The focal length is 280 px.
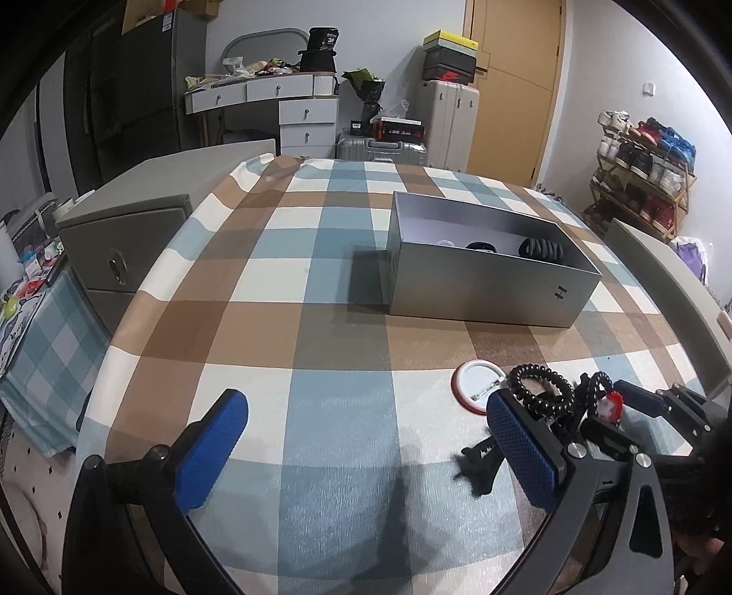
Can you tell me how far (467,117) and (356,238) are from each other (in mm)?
1572

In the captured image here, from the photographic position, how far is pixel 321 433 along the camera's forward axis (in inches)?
5.67

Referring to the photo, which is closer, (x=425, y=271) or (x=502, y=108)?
(x=425, y=271)

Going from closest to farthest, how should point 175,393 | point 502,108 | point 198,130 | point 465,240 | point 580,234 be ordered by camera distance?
point 175,393, point 465,240, point 580,234, point 198,130, point 502,108

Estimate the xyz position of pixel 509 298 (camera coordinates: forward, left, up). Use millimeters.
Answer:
(196, -109, 11)

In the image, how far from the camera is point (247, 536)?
0.316 ft

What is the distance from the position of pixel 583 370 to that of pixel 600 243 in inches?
15.26

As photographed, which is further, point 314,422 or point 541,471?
point 314,422

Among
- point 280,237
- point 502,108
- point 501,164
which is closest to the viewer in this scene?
point 280,237

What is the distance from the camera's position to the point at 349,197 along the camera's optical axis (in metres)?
0.379

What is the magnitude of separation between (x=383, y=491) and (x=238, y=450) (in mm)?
81

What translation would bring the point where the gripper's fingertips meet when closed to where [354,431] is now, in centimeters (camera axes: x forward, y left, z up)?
(1.6, 0.7, -3.1)

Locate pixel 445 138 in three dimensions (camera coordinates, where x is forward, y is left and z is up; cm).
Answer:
(138.2, -46.6, 102.5)

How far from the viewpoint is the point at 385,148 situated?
126.3 cm

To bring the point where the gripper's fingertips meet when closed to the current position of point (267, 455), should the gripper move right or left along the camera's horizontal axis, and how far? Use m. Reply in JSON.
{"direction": "left", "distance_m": 0.053}

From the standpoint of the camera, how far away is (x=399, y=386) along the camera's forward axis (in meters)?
0.170

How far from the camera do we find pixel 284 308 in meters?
0.211

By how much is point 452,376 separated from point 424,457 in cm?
5.9

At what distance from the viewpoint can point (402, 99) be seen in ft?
5.226

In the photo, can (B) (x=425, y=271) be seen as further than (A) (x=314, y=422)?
Yes

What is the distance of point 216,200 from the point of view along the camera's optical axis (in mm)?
322

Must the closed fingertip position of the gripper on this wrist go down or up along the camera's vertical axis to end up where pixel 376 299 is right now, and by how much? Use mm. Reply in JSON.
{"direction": "up", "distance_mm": 46}

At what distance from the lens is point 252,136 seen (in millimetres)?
1533

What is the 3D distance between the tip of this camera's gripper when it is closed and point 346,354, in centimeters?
5.6

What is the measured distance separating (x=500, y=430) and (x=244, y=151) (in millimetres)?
576

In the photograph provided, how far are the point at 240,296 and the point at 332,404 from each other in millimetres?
124

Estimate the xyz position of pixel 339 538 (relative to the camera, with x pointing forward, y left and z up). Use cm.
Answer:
(10.3, 1.3, -10.8)
